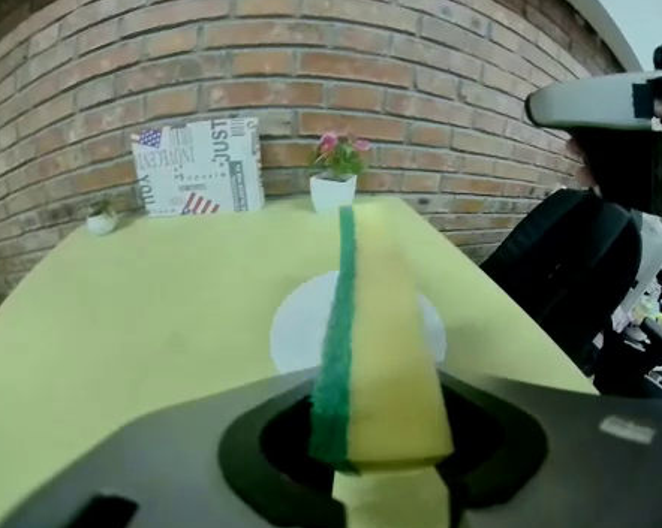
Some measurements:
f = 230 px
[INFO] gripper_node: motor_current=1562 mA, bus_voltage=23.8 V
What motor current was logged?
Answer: 1562 mA
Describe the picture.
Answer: A gripper holds a yellow and green sponge above a white plate on a yellow-green table, with potted plants and a printed panel near a brick wall behind.
Give me the depth of the spot at pixel <303, 223>. (in meters) Use a full sentence.
Answer: Measured from the camera, the spot at pixel <303, 223> is 0.392 m away.
Does the spot at pixel <361, 308> sit beyond the 0.17 m mark from the camera?
Answer: no
How much deeper does the spot at pixel <267, 193> sit in the image than the plate at pixel <294, 334> (meters)? Use a full sentence.
Answer: The front-to-back separation from the plate at pixel <294, 334> back to the spot at pixel <267, 193> is 0.289 m.
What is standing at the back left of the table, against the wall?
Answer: A white box or board with printed lettering
The spot at pixel <171, 190> is how far from the camera (meters)? Use a full sentence.
Answer: The spot at pixel <171, 190> appears at a camera distance of 0.401 m.
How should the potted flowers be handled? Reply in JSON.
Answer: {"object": "potted flowers", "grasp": "hold the white pot, not the blooms", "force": "gentle", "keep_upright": true}
